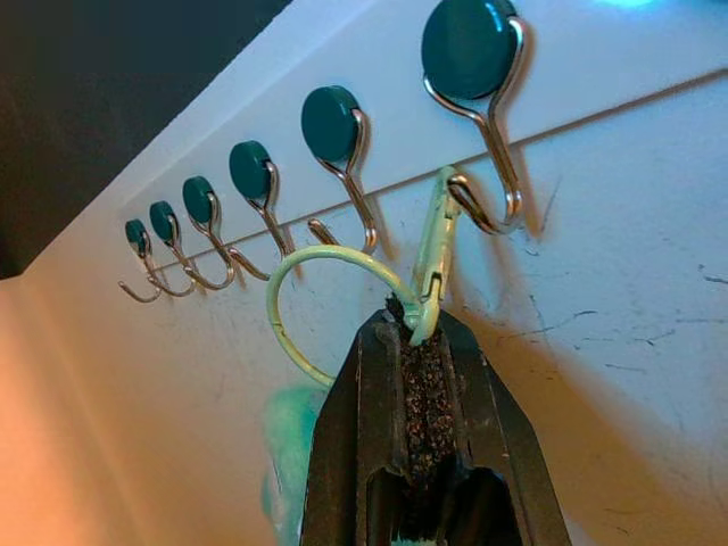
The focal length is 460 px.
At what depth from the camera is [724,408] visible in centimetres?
7.8

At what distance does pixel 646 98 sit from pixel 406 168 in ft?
0.16

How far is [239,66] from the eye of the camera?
0.14 meters

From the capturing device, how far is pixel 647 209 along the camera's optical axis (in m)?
0.08

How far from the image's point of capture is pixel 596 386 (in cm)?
9.4

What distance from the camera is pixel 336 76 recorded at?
11.2 centimetres

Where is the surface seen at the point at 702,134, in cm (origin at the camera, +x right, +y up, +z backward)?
(5.0, 2.0, -6.8)

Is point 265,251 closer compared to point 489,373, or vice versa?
point 489,373

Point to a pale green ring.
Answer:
(330, 289)

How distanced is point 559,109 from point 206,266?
0.16 metres

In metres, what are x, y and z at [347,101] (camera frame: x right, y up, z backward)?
(-0.004, 0.040, -0.109)

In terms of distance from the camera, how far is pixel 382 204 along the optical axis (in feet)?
0.38

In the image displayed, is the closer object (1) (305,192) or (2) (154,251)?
(1) (305,192)

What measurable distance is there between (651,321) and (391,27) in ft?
0.25

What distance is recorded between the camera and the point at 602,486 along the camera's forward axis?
0.330 ft

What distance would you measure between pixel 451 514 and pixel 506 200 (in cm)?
5.8

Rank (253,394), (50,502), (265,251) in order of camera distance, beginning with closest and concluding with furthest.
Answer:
(265,251) < (253,394) < (50,502)

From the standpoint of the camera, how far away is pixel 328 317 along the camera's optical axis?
152mm
